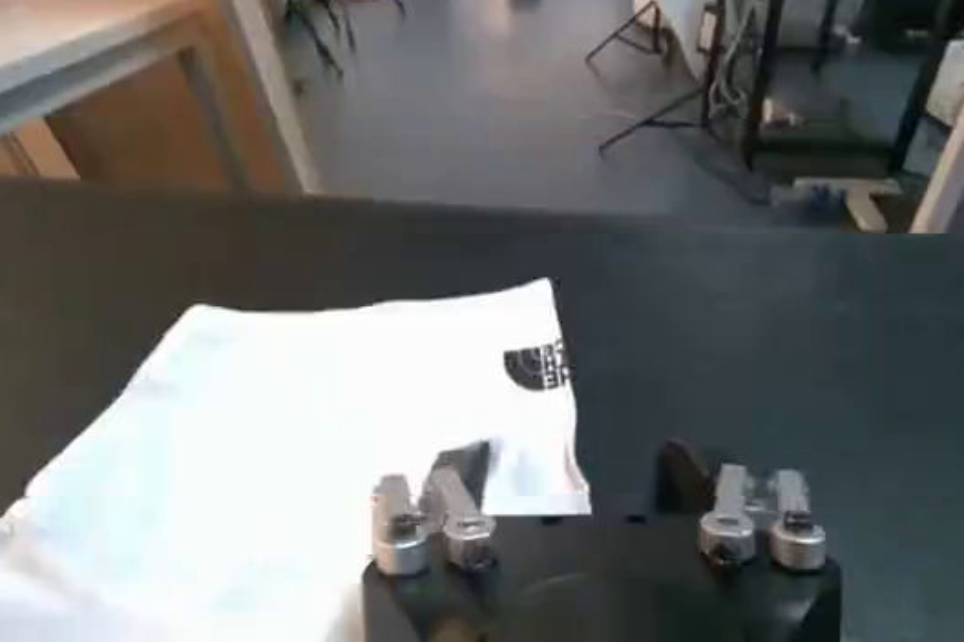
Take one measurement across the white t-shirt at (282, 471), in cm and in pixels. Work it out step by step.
Physical size ~ 20.2 cm
Edges: (24, 491), (574, 449)
Apparent size = sqrt((574 - 24)**2 + (491 - 449)**2) = 552 px
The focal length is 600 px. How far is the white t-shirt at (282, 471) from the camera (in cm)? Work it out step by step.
Distance = focal length * physical size / apparent size = 600 * 20.2 / 552 = 22.0 cm
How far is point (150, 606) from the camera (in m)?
0.19
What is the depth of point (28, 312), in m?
0.30
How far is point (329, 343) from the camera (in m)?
0.27
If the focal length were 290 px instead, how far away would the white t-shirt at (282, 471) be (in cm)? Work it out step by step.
Distance = focal length * physical size / apparent size = 290 * 20.2 / 552 = 10.6 cm
